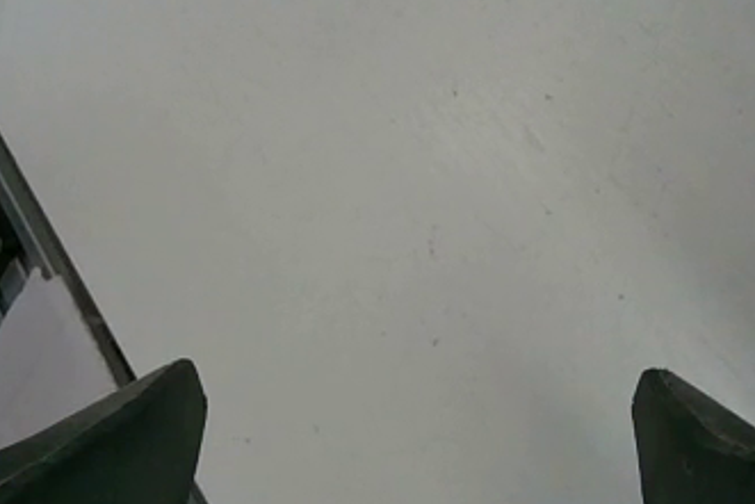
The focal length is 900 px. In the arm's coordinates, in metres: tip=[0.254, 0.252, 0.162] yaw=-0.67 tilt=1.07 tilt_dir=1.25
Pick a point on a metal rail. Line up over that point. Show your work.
Metal rail: at (3, 174)
Where the gripper would land: (687, 375)
Offset right in the image ≈ -0.363 m
Offset up in the image ≈ 0.100 m
Image right, in the arm's axes = (cos(yaw), sin(yaw)) = (cos(-0.67), sin(-0.67)) = (0.784, -0.621)
Image up, in the arm's axes = (-sin(yaw), cos(yaw)) = (0.621, 0.784)
Move = offset right × image right + offset up × image up = -0.363 × (0.784, -0.621) + 0.100 × (0.621, 0.784) = (-0.222, 0.304) m
Target = tip + move = (0.254, 0.252) + (-0.222, 0.304) = (0.032, 0.556) m
Length of the move = √((-0.222)² + 0.304²) = 0.376 m
Lined up already (within 0.02 m)? 0.376 ≥ 0.02, so no
